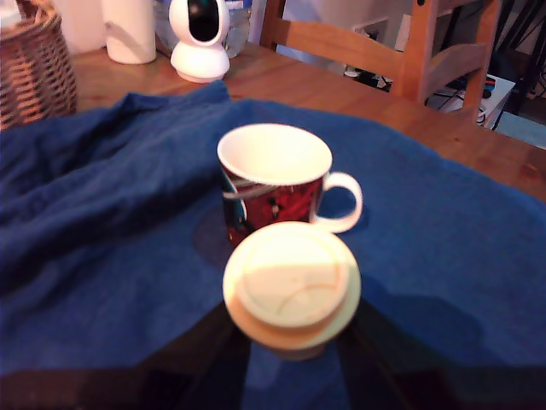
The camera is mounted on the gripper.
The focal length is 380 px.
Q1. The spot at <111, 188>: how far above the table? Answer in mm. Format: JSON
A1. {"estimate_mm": 29}

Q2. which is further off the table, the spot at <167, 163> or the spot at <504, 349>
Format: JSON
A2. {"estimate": "spot at <167, 163>"}

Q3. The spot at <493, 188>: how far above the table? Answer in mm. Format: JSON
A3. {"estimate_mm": 28}

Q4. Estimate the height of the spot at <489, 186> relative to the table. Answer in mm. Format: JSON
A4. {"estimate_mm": 28}

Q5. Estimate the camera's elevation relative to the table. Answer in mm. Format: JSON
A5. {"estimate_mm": 196}

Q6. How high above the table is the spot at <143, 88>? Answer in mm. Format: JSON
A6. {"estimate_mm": 0}

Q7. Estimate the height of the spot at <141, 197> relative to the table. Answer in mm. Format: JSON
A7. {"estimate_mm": 29}

